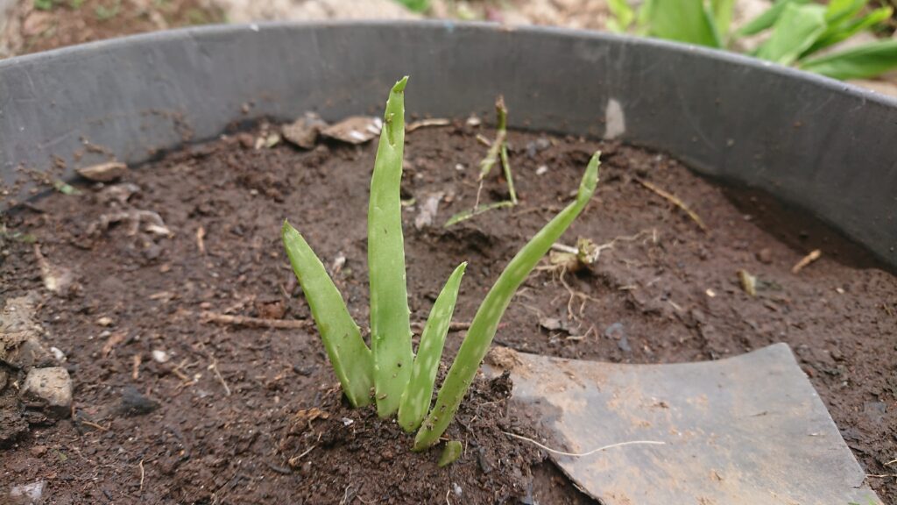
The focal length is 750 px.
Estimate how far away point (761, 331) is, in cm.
32.0
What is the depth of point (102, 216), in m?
0.34
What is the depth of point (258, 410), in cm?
27.2
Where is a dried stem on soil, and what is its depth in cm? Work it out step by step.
Pixel: (585, 453)
Edges: (502, 431), (666, 444)
Span in pixels = sqrt((666 - 502)^2 + (444 - 431)^2) = 165 px
Actual span ≈ 5.9 cm
Distance from the camera = focal length * actual span / span in pixels = 750 * 5.9 / 165 = 26.8 cm
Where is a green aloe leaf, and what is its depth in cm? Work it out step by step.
Pixel: (389, 260)
Edges: (389, 414), (398, 82)
Span in pixels = sqrt((398 - 389)^2 + (414 - 82)^2) = 332 px
Actual span ≈ 9.8 cm
Distance from the camera = focal length * actual span / span in pixels = 750 * 9.8 / 332 = 22.1 cm
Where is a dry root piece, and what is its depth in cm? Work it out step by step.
Pixel: (587, 252)
Edges: (542, 268), (656, 231)
Span in pixels = sqrt((656 - 542)^2 + (268 - 231)^2) = 120 px
Actual span ≈ 5.4 cm
Distance from the camera = focal length * actual span / span in pixels = 750 * 5.4 / 120 = 33.8 cm
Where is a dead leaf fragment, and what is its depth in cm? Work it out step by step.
Pixel: (354, 130)
Edges: (321, 134), (382, 126)
Span in pixels = sqrt((382 - 321)^2 + (134 - 126)^2) = 62 px
Actual span ≈ 3.3 cm
Distance from the camera = focal length * actual span / span in pixels = 750 * 3.3 / 62 = 39.9 cm
